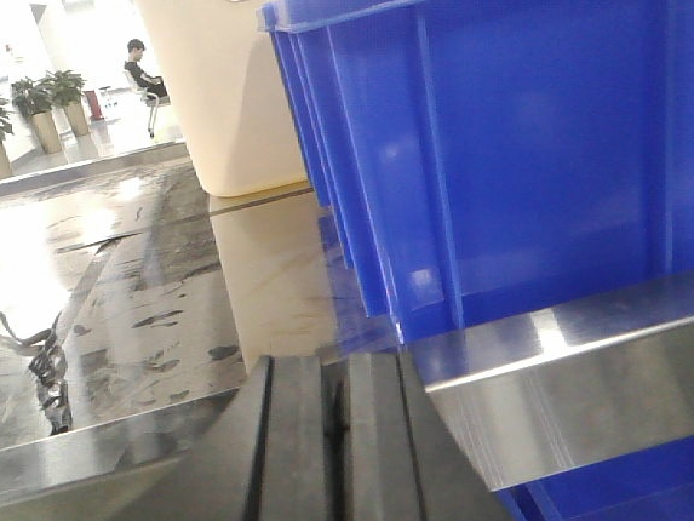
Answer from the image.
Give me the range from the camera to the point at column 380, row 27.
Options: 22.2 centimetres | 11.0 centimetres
22.2 centimetres
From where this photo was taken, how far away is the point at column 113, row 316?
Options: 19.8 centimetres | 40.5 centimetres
40.5 centimetres
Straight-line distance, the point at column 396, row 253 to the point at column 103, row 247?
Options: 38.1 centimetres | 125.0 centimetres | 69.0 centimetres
38.1 centimetres
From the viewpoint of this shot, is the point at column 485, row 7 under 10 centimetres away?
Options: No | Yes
No
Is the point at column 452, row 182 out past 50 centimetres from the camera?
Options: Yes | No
No
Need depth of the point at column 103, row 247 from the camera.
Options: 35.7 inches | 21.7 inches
21.7 inches
